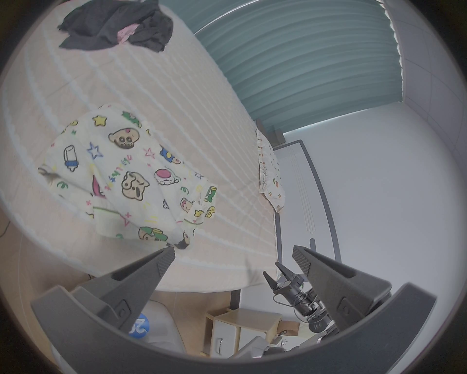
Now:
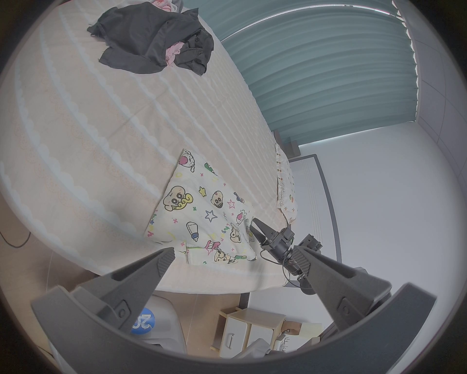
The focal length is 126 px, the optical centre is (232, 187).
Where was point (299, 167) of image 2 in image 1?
[285, 154]
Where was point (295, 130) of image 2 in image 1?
[278, 118]
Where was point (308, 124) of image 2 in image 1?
[291, 110]
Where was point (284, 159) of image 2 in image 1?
[267, 144]
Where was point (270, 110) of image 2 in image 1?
[251, 98]
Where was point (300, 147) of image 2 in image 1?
[284, 134]
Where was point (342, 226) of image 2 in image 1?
[336, 210]
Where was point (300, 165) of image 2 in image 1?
[285, 152]
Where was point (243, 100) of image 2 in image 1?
[214, 81]
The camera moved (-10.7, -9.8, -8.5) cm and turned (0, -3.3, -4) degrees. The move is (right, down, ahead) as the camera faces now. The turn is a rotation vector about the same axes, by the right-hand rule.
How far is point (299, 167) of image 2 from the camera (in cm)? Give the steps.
Match in image 1: (285, 154)
Lens distortion: too large to triangulate
Estimated depth: about 147.8 cm
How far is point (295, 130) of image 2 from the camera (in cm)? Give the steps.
Match in image 1: (278, 118)
Lens distortion: too large to triangulate
Estimated depth: about 158.3 cm
